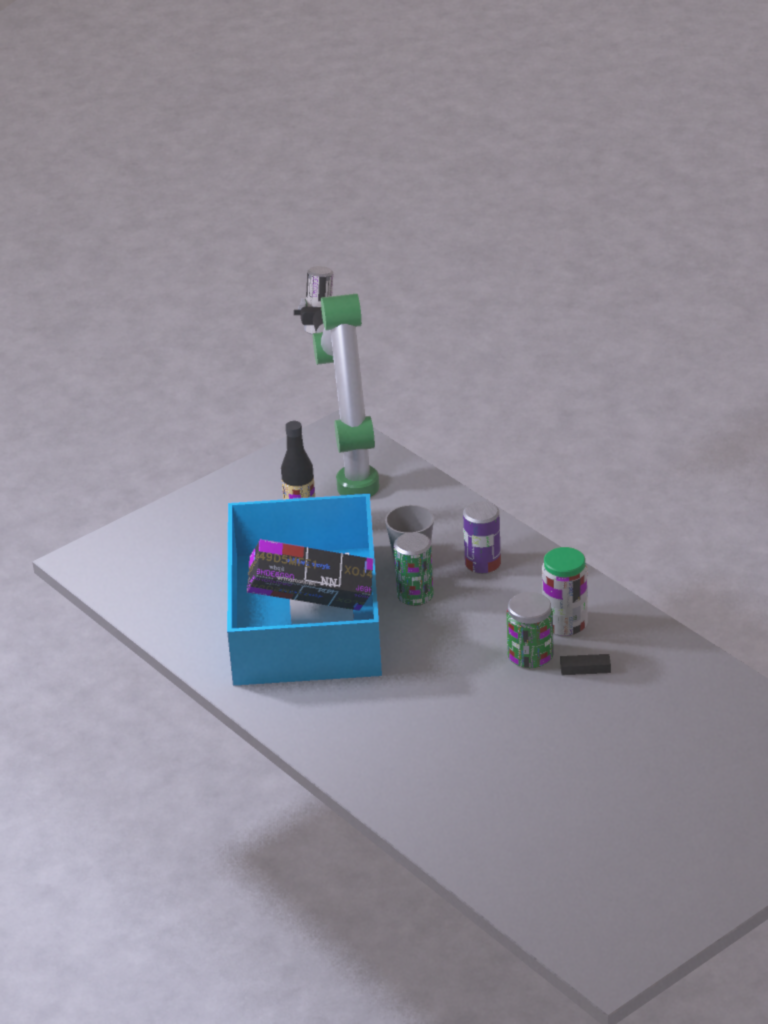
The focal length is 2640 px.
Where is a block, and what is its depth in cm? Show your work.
Location: (585, 664)
Opposite edges: (560, 665), (610, 663)
Apparent span = √((610 - 560)² + (665 - 663)²) = 50 px
True span ≈ 8.6 cm
Depth = focal length · true span / apparent span = 2640 · 8.6 / 50 = 454.1 cm
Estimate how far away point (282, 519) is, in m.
4.849
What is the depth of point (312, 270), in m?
5.345
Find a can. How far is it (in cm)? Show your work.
Location: (482, 537)
Opposite edges: (480, 501), (483, 573)
Apparent span = √((483 - 480)² + (573 - 501)²) = 72 px
True span ≈ 13.3 cm
Depth = focal length · true span / apparent span = 2640 · 13.3 / 72 = 487.7 cm
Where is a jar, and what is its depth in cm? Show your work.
Location: (566, 589)
Opposite edges: (564, 547), (564, 635)
Apparent span = 635 - 547 = 88 px
True span ≈ 15.8 cm
Depth = focal length · true span / apparent span = 2640 · 15.8 / 88 = 474.0 cm
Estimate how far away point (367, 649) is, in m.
4.559
